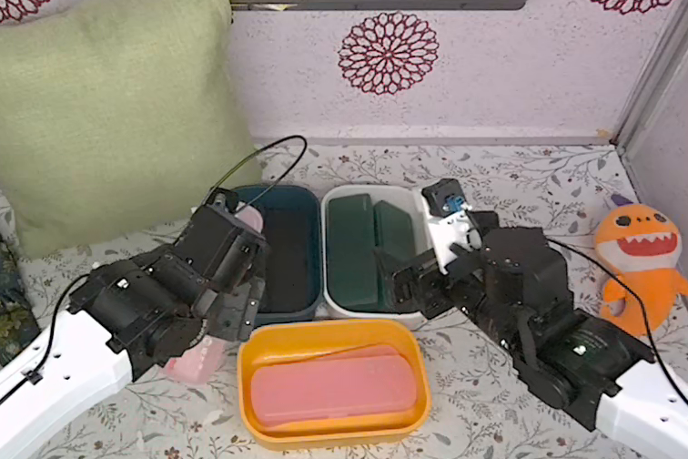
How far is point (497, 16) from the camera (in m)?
1.107
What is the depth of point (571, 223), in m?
1.130
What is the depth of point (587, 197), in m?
1.159
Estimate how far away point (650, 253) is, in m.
0.988
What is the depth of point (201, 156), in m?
0.992
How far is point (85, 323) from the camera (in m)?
0.499
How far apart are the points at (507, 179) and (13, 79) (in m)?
0.823
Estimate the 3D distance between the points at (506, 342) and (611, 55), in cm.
75.5
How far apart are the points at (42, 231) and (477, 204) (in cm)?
71.7
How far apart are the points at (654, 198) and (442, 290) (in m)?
0.706
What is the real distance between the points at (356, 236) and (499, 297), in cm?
44.5
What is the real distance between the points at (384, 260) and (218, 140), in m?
0.367
